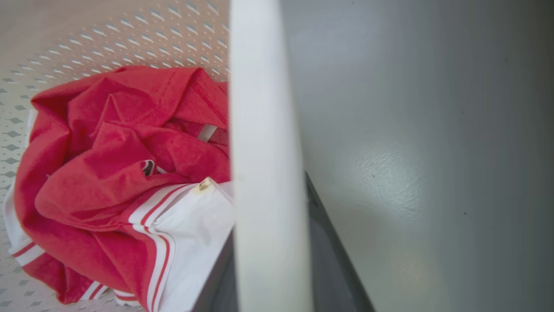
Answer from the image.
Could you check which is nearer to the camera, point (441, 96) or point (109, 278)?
Point (109, 278).
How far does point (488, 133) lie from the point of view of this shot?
About 7.8 in.
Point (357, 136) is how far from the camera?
About 9.1 in.
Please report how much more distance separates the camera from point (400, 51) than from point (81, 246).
About 3.3 in.
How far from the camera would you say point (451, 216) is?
About 8.0 in.
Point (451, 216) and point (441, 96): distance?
About 4.6 in.
